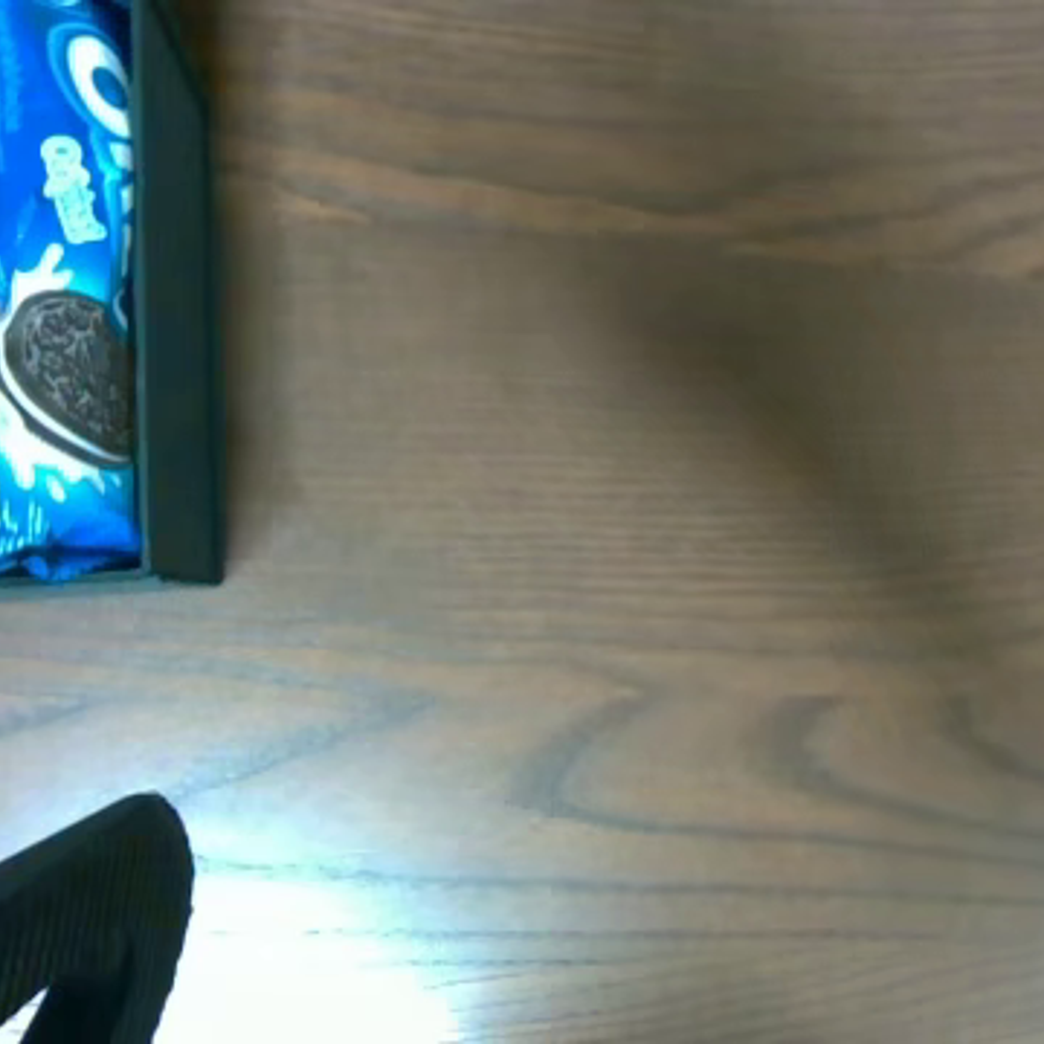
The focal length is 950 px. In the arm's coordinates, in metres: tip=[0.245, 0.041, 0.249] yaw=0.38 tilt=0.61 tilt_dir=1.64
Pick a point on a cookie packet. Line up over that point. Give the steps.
Cookie packet: pixel (42, 506)
Spot straight below the gripper: (490, 717)
Error right in the picture: about -0.118 m
Error up in the picture: about 0.058 m
Picture right, in the arm's axes = (cos(yaw), sin(yaw)) = (cos(0.38), sin(0.38)) = (0.929, 0.371)
Picture up, in the arm's axes = (-sin(yaw), cos(yaw)) = (-0.371, 0.929)
Move = error right * picture right + error up * picture up = -0.118 * (0.929, 0.371) + 0.058 * (-0.371, 0.929) = (-0.131, 0.010) m
New position = tip + move = (0.245, 0.041) + (-0.131, 0.010) = (0.114, 0.051) m
Length of the move = sqrt((-0.131)^2 + 0.010^2) = 0.131 m
Lined up already (within 0.02 m)? 0.131 >= 0.02, so no
